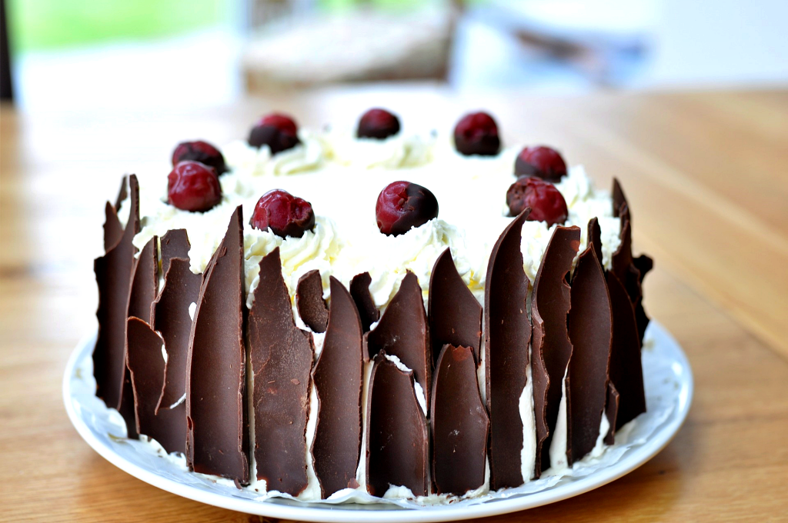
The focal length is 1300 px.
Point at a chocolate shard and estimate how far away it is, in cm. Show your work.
Location: (505, 352)
Edge pixels: (500, 487), (512, 220)
Apparent size = √((512 − 500)² + (487 − 220)²) = 267 px
Real size ≈ 10.6 cm
Distance from the camera = focal length × real size / apparent size = 1300 × 10.6 / 267 = 51.6 cm
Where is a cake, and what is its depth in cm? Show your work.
Location: (372, 309)
Edge pixels: (101, 301), (645, 318)
Apparent size = √((645 − 101)² + (318 − 301)²) = 544 px
Real size ≈ 22.1 cm
Distance from the camera = focal length × real size / apparent size = 1300 × 22.1 / 544 = 52.8 cm
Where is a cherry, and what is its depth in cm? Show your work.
Location: (283, 214)
Edge pixels: (255, 209), (314, 220)
Apparent size = √((314 − 255)² + (220 − 209)²) = 60 px
Real size ≈ 2.5 cm
Distance from the camera = focal length × real size / apparent size = 1300 × 2.5 / 60 = 54.2 cm
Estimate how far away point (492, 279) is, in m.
0.513
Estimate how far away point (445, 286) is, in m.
0.511
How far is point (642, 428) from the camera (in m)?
0.564
